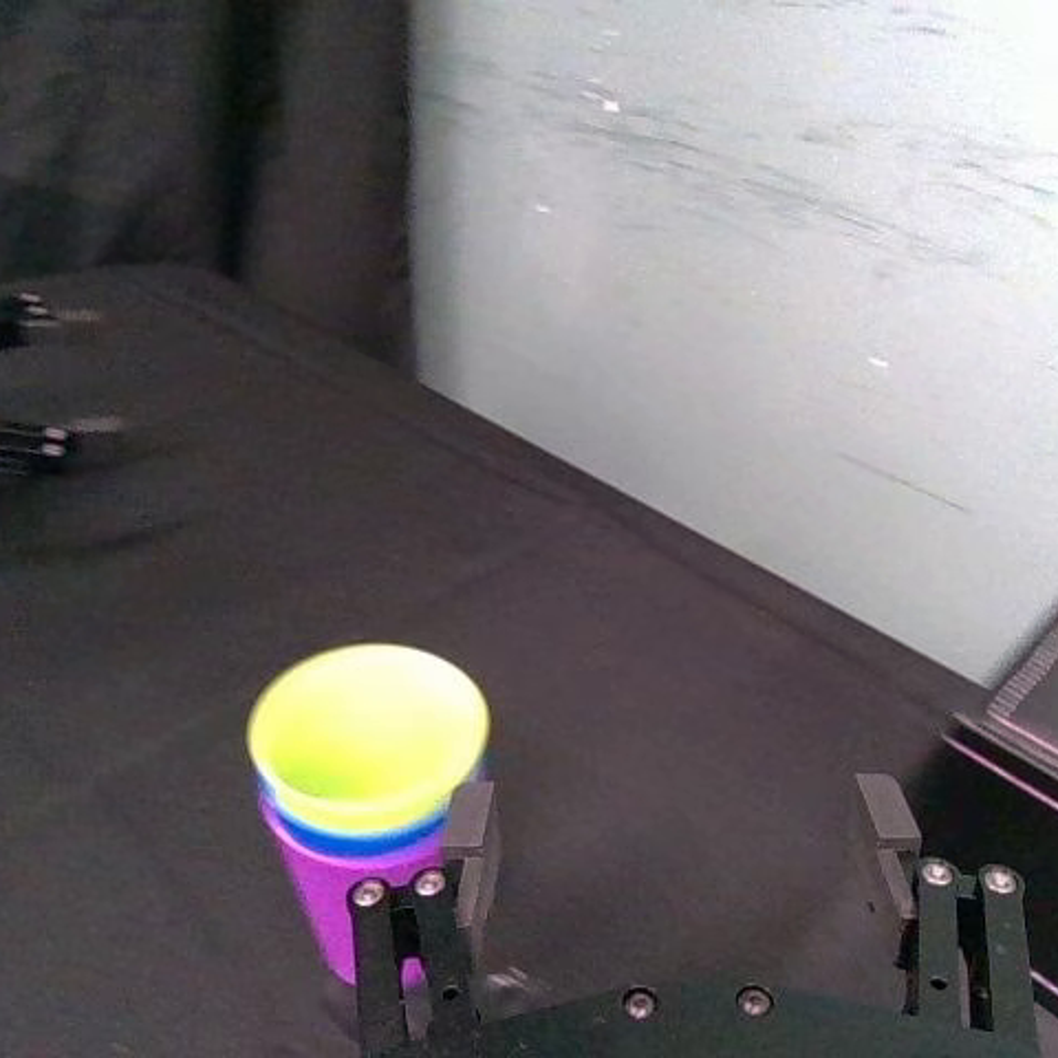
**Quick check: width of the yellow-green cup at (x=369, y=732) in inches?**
approx. 2.6 inches

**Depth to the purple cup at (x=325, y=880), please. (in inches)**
approx. 9.5 inches

